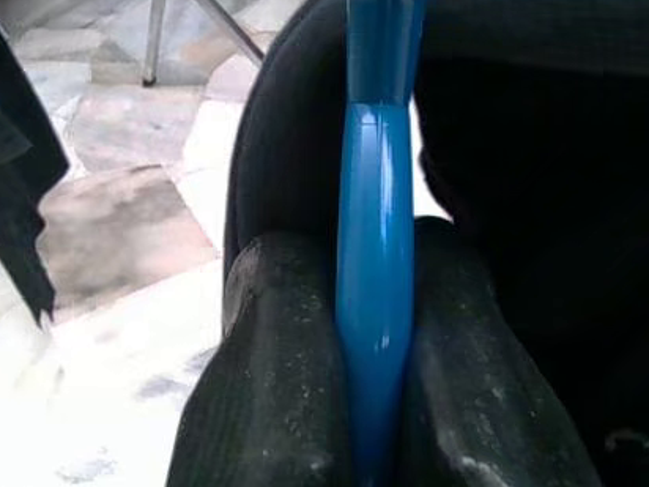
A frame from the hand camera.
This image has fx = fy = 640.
Camera-to-spot at pixel 383,194 range? No need to be exact. Tell me briefly. Roughly 7 cm.
Check whether the spot at pixel 374,118 lies at a greater depth than the spot at pixel 147,448. (yes/no) no
What's the camera's distance to the spot at pixel 129,152? No need to be exact. Tell me briefly. It's roughly 125 cm from the lens.
Would you say the spot at pixel 378,322 is behind the spot at pixel 14,355, depth-wise, from the camera's view? (yes/no) no
Is the camera more than 220 cm away from the spot at pixel 142,79? (yes/no) no
